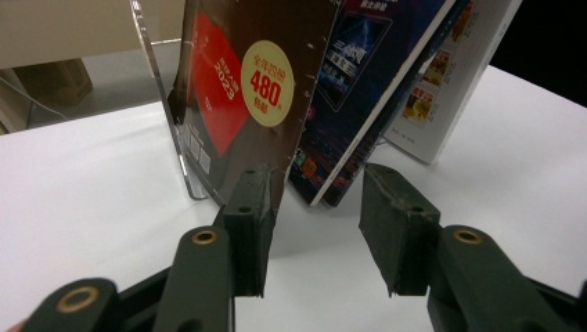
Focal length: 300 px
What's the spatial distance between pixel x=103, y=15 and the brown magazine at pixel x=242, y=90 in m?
1.381 meters
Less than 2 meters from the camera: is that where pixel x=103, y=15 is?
yes
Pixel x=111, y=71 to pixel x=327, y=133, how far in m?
2.109 meters
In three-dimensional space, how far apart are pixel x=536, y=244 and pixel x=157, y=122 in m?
0.376 meters
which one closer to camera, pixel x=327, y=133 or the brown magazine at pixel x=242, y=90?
the brown magazine at pixel x=242, y=90
